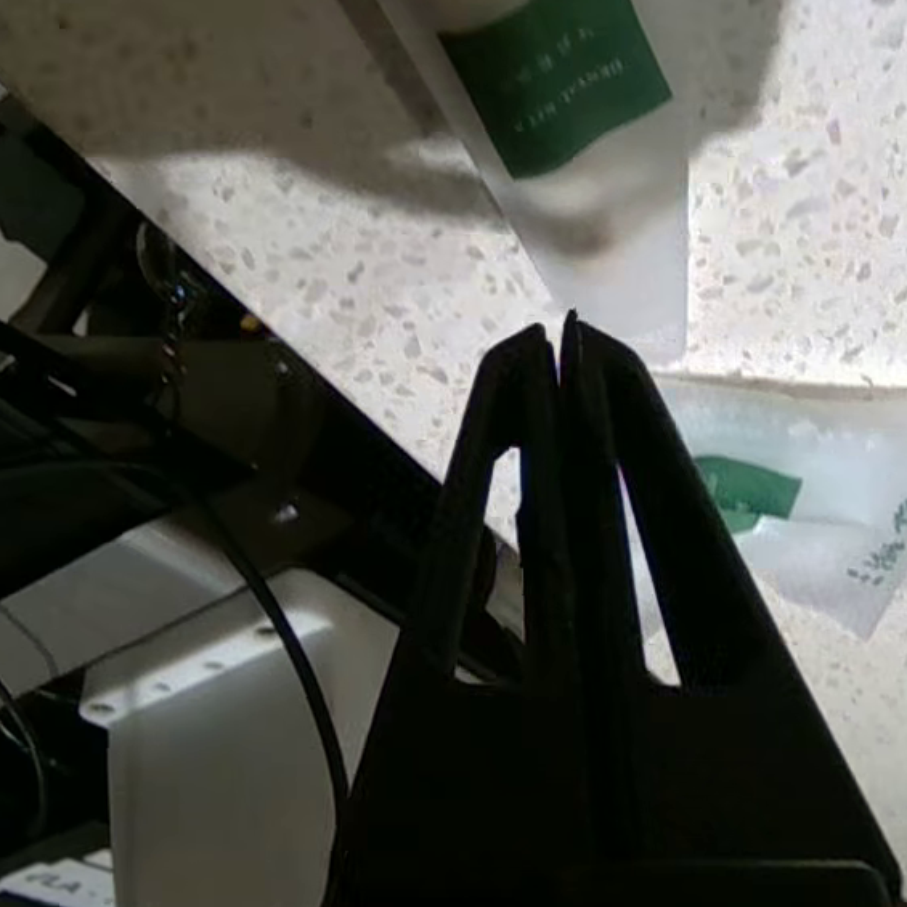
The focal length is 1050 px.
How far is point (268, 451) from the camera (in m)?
0.44
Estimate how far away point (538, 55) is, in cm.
15.0
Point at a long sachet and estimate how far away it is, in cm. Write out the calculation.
Location: (553, 65)
Endpoints: (438, 108), (683, 1)
Span in pixels = sqrt((683 - 438)**2 + (108 - 1)**2) = 267 px
Actual span ~ 3.9 cm
Distance = focal length * actual span / span in pixels = 1050 * 3.9 / 267 = 15.3 cm
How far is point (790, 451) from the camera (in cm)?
21.8
